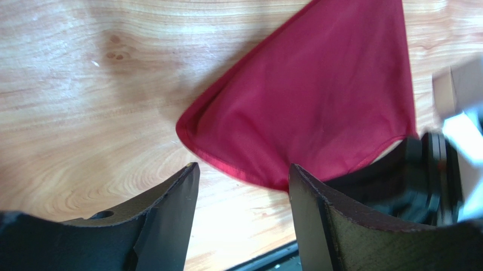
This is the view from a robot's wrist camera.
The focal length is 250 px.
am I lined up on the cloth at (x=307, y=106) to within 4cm No.
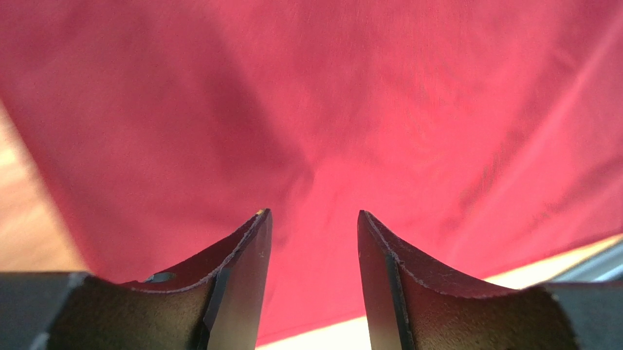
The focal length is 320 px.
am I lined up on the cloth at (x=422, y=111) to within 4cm No.
